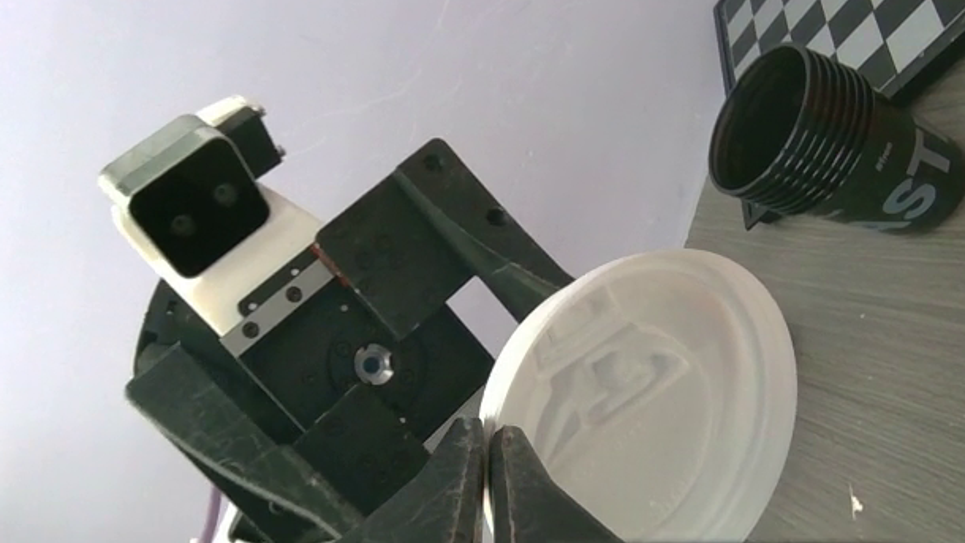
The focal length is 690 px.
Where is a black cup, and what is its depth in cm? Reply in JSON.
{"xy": [823, 152], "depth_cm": 36.7}
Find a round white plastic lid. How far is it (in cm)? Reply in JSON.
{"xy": [641, 380], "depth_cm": 16.7}
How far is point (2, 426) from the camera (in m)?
0.660
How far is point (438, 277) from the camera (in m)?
0.259
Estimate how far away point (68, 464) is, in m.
0.683
